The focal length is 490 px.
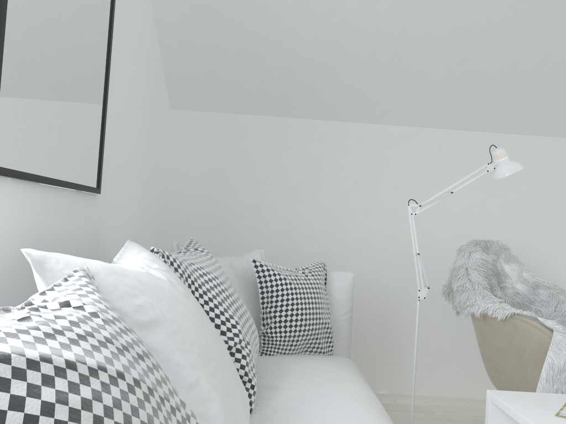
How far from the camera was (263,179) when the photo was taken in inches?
116

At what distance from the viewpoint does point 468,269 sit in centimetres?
230

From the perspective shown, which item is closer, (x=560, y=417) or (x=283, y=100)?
(x=560, y=417)

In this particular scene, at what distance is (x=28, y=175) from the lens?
1245 millimetres

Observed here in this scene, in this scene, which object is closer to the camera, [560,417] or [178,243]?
[560,417]

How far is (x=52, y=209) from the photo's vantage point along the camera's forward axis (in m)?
1.43

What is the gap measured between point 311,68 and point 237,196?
0.86m

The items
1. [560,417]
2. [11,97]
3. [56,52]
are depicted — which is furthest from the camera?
[56,52]

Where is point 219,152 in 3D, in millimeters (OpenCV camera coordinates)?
(-381, -358, 2954)

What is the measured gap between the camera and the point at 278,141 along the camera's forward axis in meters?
2.97

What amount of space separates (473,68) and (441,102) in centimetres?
27

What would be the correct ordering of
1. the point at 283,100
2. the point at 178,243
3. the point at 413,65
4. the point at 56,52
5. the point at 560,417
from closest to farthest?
1. the point at 560,417
2. the point at 56,52
3. the point at 178,243
4. the point at 413,65
5. the point at 283,100

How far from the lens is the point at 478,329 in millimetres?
2146

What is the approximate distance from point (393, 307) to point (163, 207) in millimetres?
1509

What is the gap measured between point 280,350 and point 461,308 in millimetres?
848

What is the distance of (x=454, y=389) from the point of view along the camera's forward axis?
2960 mm

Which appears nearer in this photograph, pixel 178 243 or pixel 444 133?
pixel 178 243

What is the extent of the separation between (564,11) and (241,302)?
81.2 inches

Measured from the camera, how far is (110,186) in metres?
1.94

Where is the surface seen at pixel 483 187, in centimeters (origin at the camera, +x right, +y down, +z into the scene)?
(123, -15, 300)

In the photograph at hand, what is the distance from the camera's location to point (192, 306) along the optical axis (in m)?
1.07

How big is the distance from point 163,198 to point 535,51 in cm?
217

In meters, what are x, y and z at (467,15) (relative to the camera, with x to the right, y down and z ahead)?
(0.89, -0.94, 2.35)
